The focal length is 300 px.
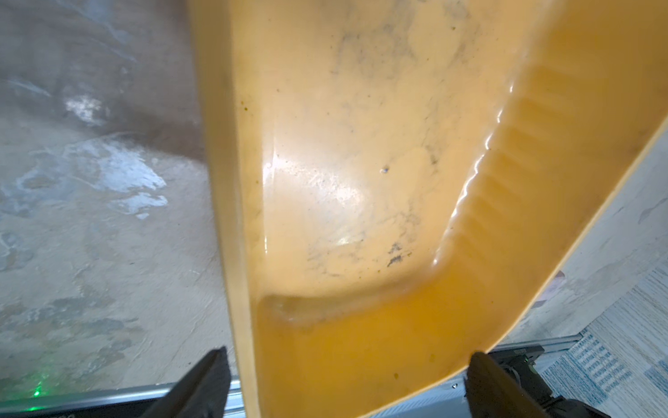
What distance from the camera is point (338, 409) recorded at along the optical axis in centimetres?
17.5

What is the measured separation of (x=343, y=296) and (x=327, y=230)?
0.200ft

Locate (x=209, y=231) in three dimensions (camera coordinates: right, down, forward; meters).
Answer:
(-0.058, 0.010, 0.148)

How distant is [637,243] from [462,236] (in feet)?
1.304

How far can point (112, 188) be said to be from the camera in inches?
4.81

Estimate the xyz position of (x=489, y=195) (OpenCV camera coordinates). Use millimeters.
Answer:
(96, -8, 180)

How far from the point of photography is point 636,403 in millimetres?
571

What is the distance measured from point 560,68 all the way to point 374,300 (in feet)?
0.554

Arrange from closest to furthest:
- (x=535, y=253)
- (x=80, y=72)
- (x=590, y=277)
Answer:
(x=80, y=72)
(x=535, y=253)
(x=590, y=277)

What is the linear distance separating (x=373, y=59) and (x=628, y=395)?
84.8 centimetres

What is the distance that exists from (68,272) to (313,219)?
0.106 m

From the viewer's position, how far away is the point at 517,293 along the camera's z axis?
0.567 ft

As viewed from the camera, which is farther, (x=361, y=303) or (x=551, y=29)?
(x=361, y=303)

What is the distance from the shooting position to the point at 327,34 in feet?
0.360

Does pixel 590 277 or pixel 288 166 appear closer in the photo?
pixel 288 166

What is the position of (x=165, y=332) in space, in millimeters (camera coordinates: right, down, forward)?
(-93, 64, 178)

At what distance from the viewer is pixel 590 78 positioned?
0.122 meters

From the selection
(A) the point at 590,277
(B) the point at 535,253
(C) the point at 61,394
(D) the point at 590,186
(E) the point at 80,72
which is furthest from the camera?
(A) the point at 590,277

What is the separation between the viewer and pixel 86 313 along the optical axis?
0.153m

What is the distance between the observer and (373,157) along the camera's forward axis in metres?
0.149

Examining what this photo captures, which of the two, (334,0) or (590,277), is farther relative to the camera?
(590,277)

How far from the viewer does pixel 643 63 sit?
105mm

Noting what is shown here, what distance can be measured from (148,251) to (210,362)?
0.251ft
